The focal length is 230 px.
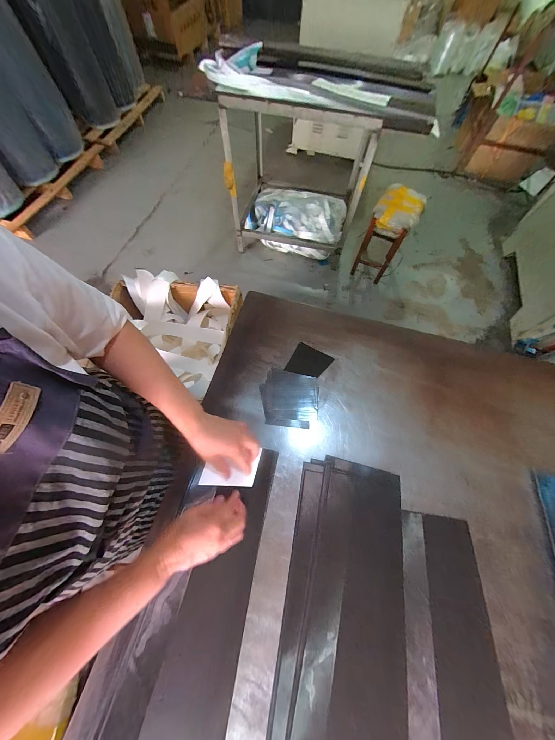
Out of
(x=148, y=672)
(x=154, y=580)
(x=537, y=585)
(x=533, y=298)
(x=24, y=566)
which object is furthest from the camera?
(x=533, y=298)

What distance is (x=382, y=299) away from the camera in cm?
164.6

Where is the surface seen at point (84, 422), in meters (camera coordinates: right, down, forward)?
(-0.193, 0.052, 0.235)

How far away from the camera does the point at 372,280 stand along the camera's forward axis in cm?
166.0

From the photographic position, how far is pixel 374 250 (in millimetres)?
1703

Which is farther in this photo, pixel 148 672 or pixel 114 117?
pixel 114 117

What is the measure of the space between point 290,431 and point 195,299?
63.1 cm

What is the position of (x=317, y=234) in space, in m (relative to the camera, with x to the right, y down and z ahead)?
(0.262, -0.884, 1.535)

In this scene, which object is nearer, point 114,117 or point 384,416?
point 384,416

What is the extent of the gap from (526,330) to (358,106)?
4.936ft

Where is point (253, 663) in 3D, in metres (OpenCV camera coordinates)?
(-0.039, 0.468, 0.375)

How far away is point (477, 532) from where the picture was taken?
0.45 metres

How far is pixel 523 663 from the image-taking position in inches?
14.96

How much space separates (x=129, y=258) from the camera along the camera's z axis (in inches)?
67.98

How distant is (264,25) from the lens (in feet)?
5.45

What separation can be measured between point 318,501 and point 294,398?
21.6 centimetres

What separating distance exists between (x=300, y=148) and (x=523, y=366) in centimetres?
243.4

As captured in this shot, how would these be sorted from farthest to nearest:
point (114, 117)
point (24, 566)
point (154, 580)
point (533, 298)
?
1. point (114, 117)
2. point (533, 298)
3. point (154, 580)
4. point (24, 566)

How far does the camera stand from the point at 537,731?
13.83 inches

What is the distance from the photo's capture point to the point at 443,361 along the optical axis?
0.59m

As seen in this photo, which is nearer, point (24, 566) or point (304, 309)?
point (24, 566)

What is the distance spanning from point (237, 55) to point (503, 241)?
201.5 centimetres

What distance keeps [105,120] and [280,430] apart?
2807mm
